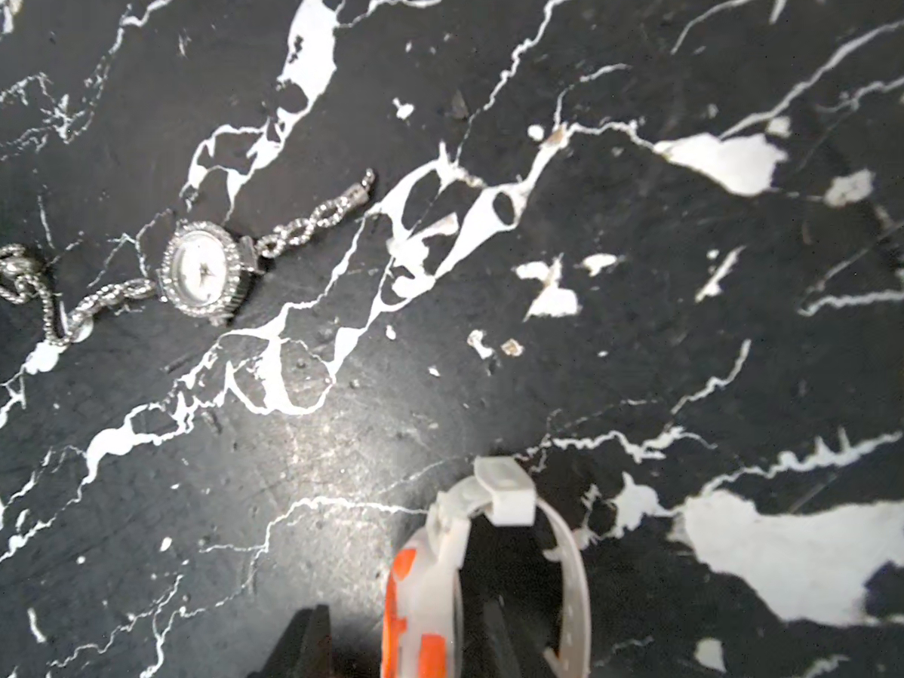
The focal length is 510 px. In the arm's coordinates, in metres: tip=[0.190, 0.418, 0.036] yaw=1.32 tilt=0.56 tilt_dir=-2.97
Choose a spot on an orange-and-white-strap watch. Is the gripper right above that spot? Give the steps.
Orange-and-white-strap watch: at (421, 673)
Where the gripper would land: (436, 636)
Gap right in the image ≈ -0.001 m
Gap up in the image ≈ -0.001 m
Image right, in the arm's axes = (cos(yaw), sin(yaw)) = (cos(1.32), sin(1.32)) = (0.248, 0.969)
Image up, in the arm's axes = (-sin(yaw), cos(yaw)) = (-0.969, 0.248)
Move = gap right × image right + gap up × image up = -0.001 × (0.248, 0.969) + (-0.001) × (-0.969, 0.248) = (0.001, -0.001) m
Goal = tip + move = (0.190, 0.418) + (0.001, -0.001) = (0.191, 0.417) m
Distance to move = √(0.001² + (-0.001)²) = 0.001 m
Lined up (within 0.02 m)? 0.001 < 0.02, so yes
